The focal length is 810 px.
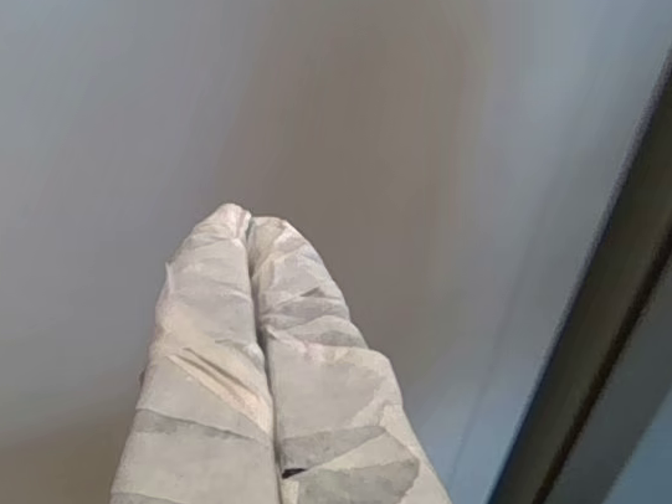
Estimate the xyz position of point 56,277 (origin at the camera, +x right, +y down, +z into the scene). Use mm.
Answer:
(-138, 12, 382)

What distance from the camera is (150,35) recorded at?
1.097 ft

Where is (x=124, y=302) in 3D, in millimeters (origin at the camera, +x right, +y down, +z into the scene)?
(-113, 26, 417)

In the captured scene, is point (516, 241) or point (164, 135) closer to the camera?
point (164, 135)

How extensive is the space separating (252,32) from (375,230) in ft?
0.555

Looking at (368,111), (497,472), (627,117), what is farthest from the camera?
(497,472)

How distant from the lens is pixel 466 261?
0.572 meters

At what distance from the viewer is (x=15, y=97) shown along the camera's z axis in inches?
12.40

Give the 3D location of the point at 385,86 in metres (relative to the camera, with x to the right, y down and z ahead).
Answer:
(0.021, -0.084, 0.431)

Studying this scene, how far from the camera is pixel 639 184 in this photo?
2.112ft

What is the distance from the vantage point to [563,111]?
530mm

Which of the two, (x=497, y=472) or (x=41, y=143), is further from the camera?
(x=497, y=472)

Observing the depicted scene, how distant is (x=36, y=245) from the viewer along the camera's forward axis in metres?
0.364

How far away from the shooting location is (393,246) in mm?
516

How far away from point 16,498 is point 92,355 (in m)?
0.118

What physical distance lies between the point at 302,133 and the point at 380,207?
8.9 centimetres

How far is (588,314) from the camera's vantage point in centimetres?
72.2

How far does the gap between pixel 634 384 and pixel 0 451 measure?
1.653ft

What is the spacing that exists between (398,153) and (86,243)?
182 mm

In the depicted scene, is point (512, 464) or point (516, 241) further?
point (512, 464)

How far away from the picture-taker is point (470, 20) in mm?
437

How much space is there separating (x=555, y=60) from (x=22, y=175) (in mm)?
307

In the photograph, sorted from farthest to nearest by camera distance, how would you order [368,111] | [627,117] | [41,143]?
[627,117]
[368,111]
[41,143]
